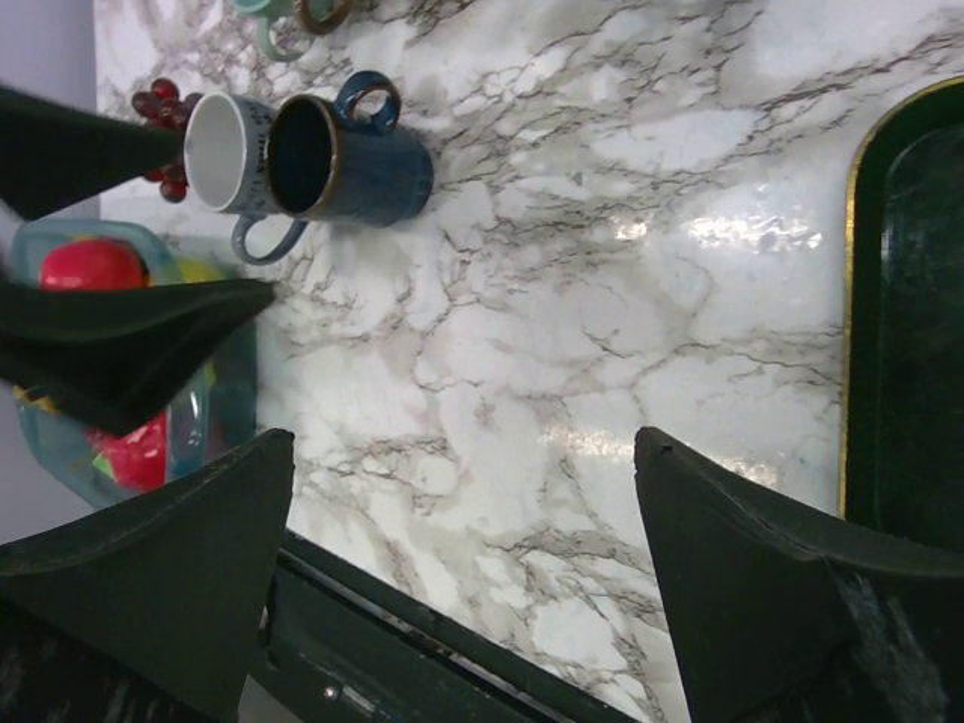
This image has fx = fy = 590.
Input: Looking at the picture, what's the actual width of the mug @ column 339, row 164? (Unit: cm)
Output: The mug @ column 339, row 164: about 8.6 cm.
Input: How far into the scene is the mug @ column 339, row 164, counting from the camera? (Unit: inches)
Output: About 11.6 in from the camera.
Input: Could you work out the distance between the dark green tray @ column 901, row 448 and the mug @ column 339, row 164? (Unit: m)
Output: ~0.276 m
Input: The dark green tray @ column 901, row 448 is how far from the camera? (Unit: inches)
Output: 8.8 in, roughly.
